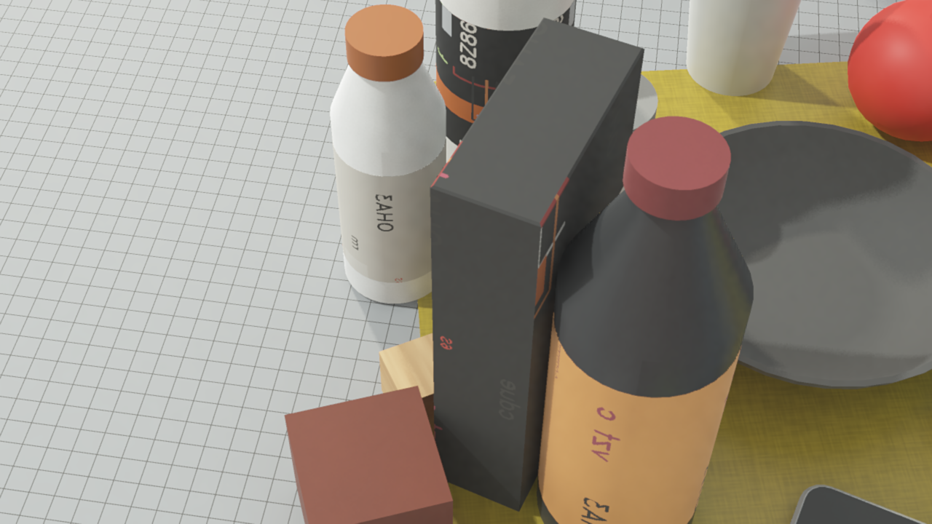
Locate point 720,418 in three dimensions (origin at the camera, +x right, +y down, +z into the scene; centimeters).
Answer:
(8.9, 5.5, 47.8)

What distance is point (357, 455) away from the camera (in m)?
0.500

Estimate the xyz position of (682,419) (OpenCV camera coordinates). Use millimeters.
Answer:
(72, 52, 450)

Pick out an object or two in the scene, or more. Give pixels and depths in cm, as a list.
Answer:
- box (518, 245): 42.1 cm

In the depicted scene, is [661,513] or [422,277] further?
[422,277]

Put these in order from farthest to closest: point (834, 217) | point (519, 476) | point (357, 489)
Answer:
point (834, 217) > point (519, 476) > point (357, 489)

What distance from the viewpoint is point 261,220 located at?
0.644 meters

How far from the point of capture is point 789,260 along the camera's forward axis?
0.623 m

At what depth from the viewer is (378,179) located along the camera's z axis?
1.799 ft

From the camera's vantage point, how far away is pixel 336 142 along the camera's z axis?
1.805 ft

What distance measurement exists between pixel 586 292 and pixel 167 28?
388 mm

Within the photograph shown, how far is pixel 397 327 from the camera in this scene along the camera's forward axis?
0.604 metres

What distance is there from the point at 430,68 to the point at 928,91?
9.74 inches

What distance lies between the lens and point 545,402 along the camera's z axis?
0.495 m

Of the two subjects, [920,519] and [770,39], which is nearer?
[920,519]

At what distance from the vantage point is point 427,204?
1.865 feet

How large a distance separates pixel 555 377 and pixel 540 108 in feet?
0.304

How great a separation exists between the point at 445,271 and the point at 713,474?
0.571ft
